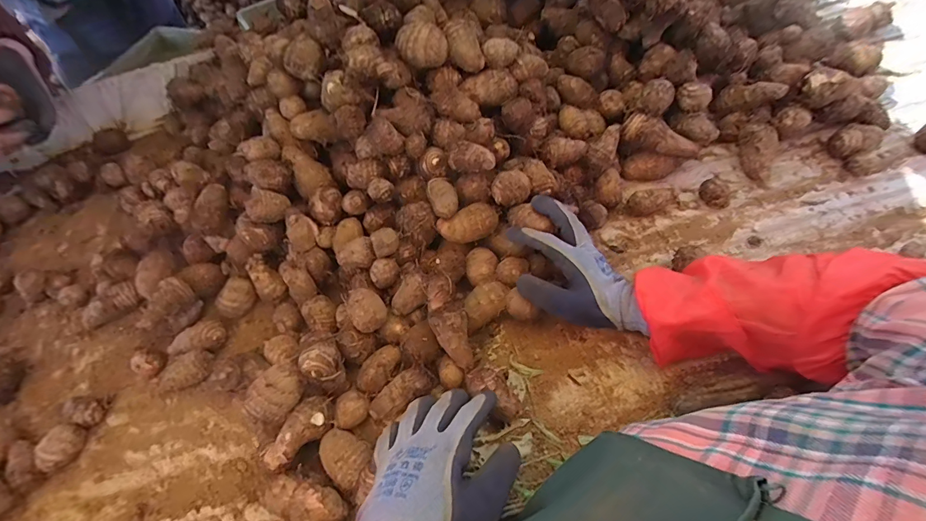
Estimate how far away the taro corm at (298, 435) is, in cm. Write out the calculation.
Opposite edges: (329, 399), (266, 467)
Real size ≈ 8.8 cm
Size in the image = sqrt((329 - 266)^2 + (467 - 399)^2) = 93 px
Focal length ≈ 410 px
Depth = focal length * real size / size in the image = 410 * 8.8 / 93 = 38.8 cm
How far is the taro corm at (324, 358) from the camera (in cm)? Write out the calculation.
Opposite edges: (327, 332), (327, 392)
Real size ≈ 6.0 cm
Size in the image = 392 - 332 = 60 px
Depth = focal length * real size / size in the image = 410 * 6.0 / 60 = 41.0 cm
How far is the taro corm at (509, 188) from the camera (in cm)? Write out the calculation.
Opposite edges: (490, 188), (532, 188)
Real size ≈ 4.8 cm
Size in the image = 532 - 490 = 42 px
Depth = focal length * real size / size in the image = 410 * 4.8 / 42 = 46.9 cm
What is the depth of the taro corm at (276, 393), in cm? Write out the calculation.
Opposite edges: (295, 366), (254, 417)
Real size ≈ 6.4 cm
Size in the image = sqrt((295 - 254)^2 + (417 - 366)^2) = 65 px
Depth = focal length * real size / size in the image = 410 * 6.4 / 65 = 40.4 cm
